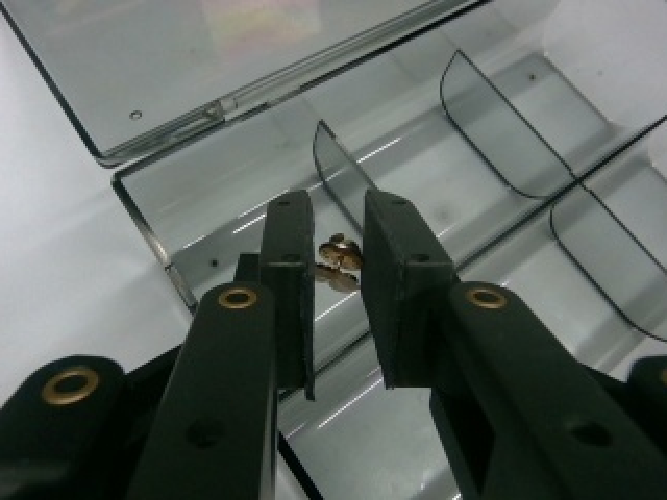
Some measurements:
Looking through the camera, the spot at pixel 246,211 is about 0.146 m away.
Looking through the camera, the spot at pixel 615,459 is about 0.047 m away.
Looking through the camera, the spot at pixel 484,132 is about 0.166 m away.
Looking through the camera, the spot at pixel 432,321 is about 0.081 m away.
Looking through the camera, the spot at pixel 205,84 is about 0.161 m away.
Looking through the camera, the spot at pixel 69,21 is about 0.163 m away.
